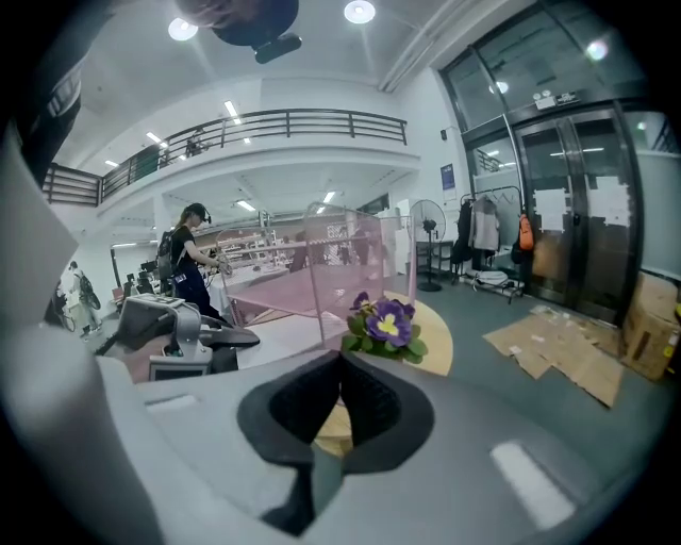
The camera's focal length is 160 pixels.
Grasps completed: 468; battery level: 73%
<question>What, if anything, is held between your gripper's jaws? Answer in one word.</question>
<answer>Nothing</answer>
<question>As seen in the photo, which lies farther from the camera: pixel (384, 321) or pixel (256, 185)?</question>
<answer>pixel (256, 185)</answer>
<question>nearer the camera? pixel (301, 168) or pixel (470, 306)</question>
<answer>pixel (470, 306)</answer>
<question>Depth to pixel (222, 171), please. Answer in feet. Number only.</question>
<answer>7.1</answer>
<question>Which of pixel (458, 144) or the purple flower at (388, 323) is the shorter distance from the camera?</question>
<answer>purple flower at (388, 323)</answer>
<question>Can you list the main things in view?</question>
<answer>I can see purple flowers with green leaves, a pink mesh structure, a standing fan, a clothes rack, glass doors, flattened cardboard, a cardboard box and a few people.</answer>
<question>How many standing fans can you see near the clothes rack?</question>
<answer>Just one</answer>
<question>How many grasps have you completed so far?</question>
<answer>I have completed 468 grasps so far.</answer>
